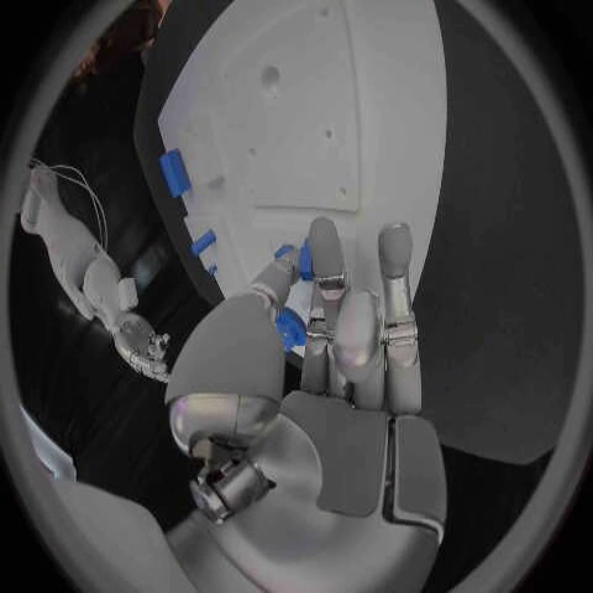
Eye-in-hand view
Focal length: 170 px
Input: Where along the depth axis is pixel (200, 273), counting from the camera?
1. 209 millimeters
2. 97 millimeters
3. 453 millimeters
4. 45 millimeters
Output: 3.
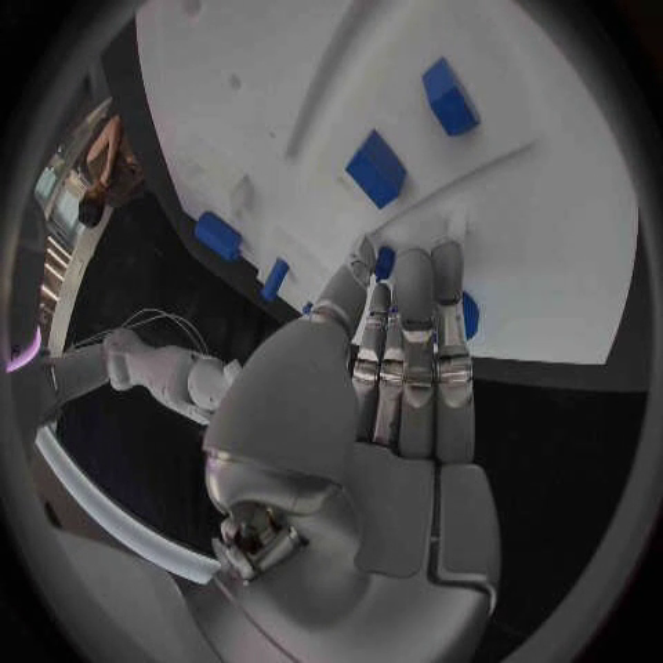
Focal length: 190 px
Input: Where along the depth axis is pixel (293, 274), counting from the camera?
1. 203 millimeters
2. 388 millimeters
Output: 1.
